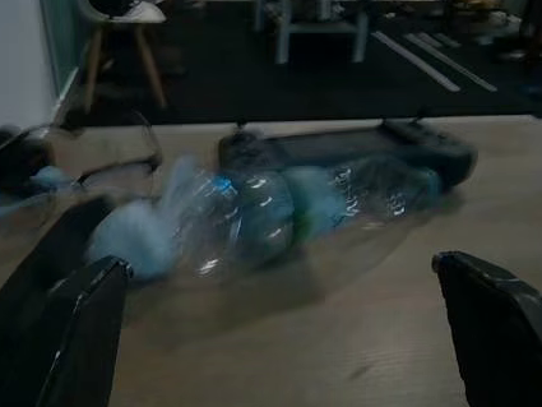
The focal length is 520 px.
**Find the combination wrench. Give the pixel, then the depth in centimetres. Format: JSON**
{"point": null, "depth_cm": null}

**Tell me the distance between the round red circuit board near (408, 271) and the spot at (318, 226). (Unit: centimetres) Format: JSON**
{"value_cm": null}

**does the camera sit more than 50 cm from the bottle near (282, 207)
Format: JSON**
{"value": false}

